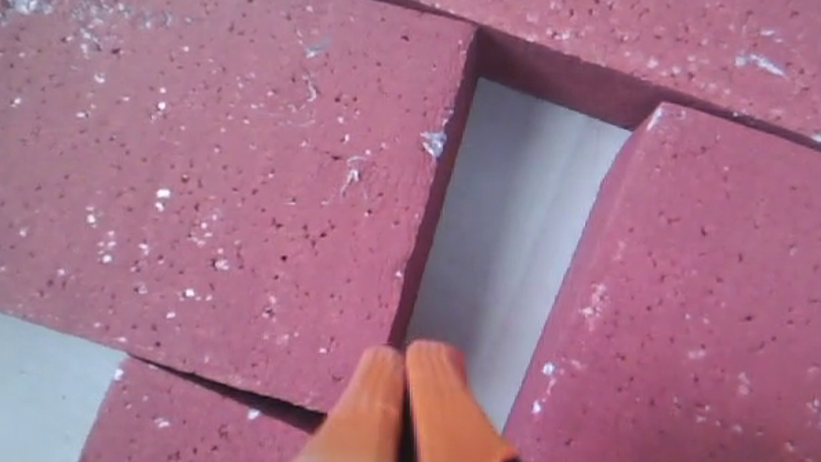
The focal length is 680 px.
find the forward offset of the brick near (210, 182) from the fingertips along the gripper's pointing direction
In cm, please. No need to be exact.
about 9 cm
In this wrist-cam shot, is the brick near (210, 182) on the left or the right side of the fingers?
left
